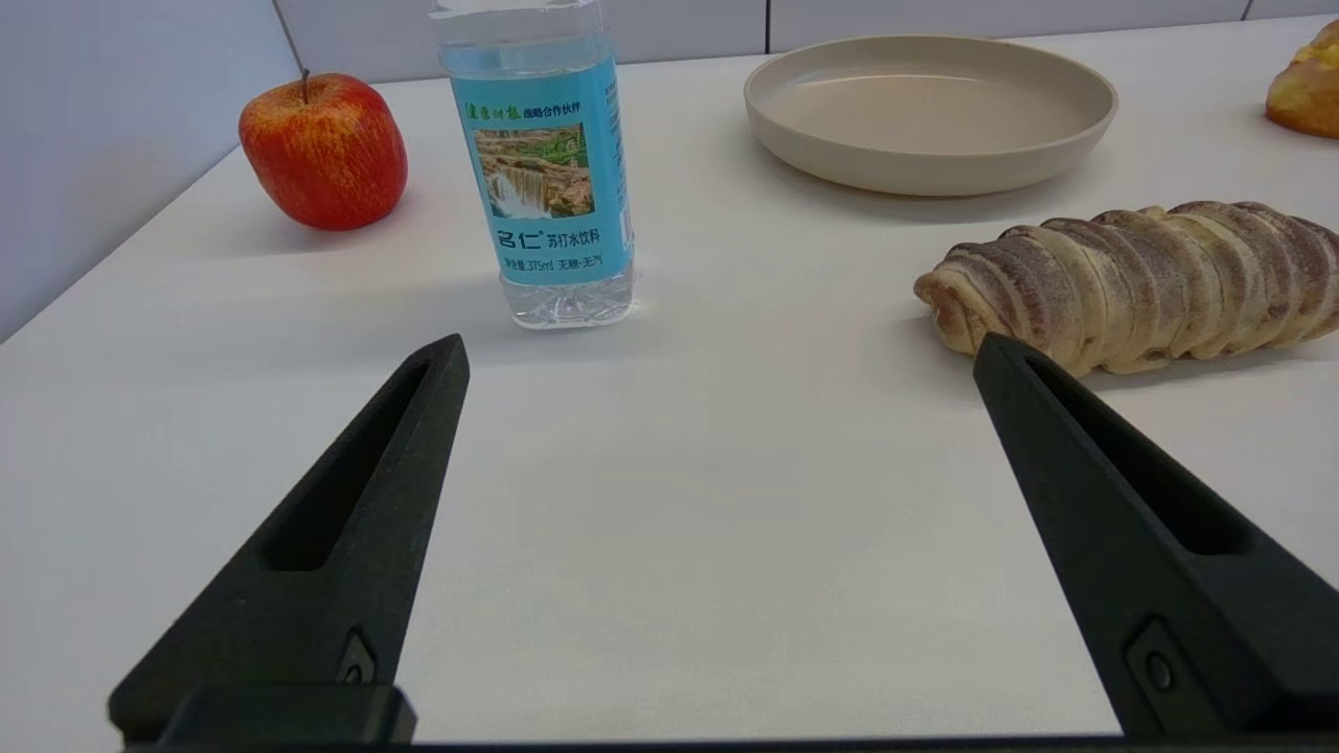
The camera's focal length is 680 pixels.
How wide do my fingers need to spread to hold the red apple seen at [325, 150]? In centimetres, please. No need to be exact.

8 centimetres, roughly.

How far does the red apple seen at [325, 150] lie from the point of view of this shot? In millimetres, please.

The depth is 340 millimetres.

